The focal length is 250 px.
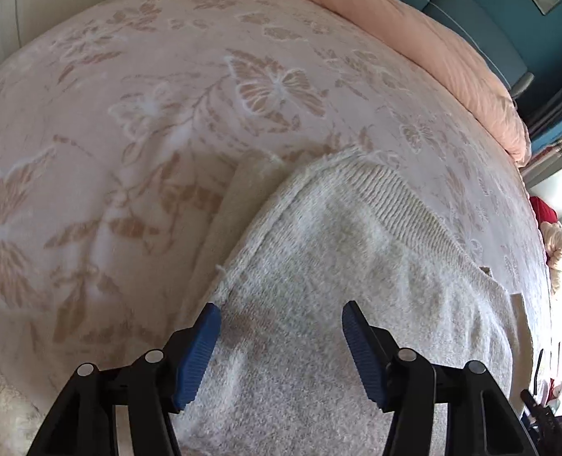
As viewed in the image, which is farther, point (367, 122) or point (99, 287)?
point (367, 122)

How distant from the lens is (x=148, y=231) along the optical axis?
0.141 metres

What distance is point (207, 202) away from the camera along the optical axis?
0.166 meters

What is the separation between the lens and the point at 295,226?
16.4 cm

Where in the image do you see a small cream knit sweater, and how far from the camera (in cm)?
[343,285], 16.5 cm

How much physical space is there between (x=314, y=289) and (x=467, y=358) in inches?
7.85

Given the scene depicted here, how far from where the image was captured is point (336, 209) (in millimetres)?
185

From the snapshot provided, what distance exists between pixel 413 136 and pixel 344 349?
35.6cm

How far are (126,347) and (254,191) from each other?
0.130m

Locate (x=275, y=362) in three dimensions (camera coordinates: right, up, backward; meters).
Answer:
(-0.003, -0.076, -0.129)

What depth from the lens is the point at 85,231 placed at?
0.122m

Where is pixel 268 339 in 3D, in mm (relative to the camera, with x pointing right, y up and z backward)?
(-7, -63, -133)

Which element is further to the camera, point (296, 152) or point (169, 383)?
point (296, 152)

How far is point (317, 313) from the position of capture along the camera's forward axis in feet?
0.492

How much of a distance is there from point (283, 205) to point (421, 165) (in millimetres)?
268

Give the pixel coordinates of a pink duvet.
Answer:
[425, 43]

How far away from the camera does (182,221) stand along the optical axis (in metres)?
0.153

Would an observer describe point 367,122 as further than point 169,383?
Yes

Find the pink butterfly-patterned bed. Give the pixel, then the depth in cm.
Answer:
[124,108], 16.6 cm

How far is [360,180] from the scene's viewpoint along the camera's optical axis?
204mm
